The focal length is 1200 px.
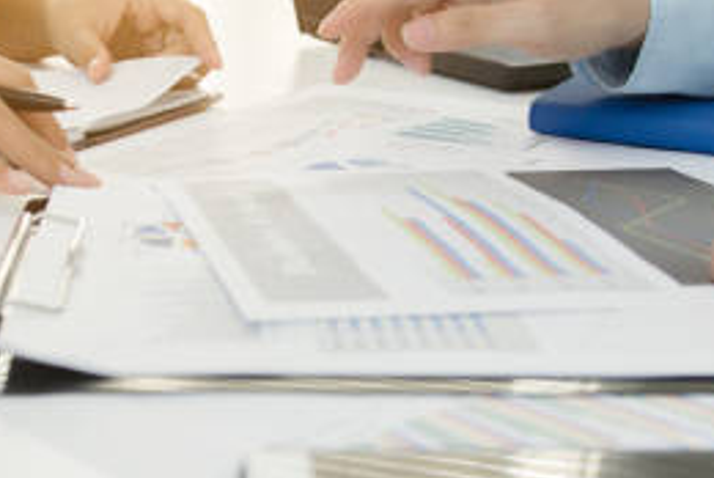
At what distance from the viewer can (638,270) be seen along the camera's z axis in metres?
0.52

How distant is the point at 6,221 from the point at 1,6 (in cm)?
53

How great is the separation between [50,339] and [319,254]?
14cm

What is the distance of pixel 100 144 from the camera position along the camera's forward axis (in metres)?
0.77

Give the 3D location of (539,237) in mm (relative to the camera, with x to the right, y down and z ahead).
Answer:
(81, 0, 555)

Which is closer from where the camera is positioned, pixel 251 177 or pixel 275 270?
pixel 275 270

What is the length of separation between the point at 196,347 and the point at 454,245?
0.15m

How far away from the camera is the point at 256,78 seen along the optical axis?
1011mm

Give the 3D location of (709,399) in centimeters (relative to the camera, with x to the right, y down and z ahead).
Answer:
(12, 5, 42)

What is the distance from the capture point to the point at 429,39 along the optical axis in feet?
2.42

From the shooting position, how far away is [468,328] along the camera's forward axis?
1.50 ft

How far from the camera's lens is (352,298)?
472 millimetres

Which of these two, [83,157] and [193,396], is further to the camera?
[83,157]

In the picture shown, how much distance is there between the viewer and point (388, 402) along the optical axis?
406mm

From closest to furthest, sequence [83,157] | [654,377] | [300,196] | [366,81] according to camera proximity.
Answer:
[654,377] < [300,196] < [83,157] < [366,81]

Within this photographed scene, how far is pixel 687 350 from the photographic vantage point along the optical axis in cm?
44

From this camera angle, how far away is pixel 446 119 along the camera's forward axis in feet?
2.81

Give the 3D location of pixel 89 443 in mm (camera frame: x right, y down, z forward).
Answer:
(-85, 65, 375)

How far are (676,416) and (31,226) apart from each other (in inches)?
11.8

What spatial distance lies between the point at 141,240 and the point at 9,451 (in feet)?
0.63

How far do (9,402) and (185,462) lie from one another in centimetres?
8

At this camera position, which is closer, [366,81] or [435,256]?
[435,256]

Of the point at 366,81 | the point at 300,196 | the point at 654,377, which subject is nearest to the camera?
the point at 654,377
